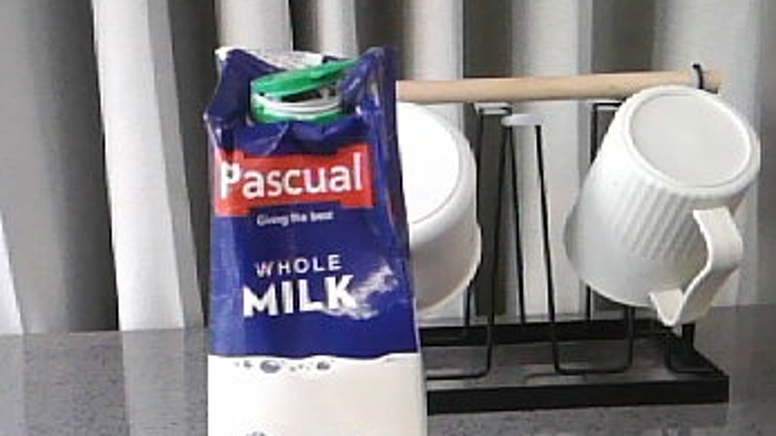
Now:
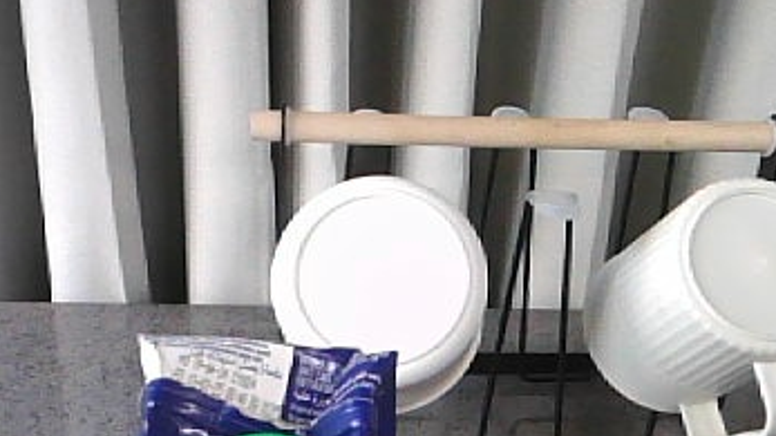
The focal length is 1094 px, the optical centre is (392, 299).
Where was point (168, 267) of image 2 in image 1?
hidden
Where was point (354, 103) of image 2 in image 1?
hidden
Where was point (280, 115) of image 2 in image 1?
hidden
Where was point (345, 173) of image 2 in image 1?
hidden
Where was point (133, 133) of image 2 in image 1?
[188, 174]
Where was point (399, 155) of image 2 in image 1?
hidden
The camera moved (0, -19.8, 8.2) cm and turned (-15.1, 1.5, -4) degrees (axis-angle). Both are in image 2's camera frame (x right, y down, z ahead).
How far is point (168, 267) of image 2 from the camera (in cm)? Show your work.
Match in image 1: hidden, so can't triangulate
Depth by eye ~ 68.4 cm
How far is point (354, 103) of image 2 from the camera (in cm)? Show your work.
Match in image 1: hidden, so can't triangulate
Depth by eye ~ 63.1 cm
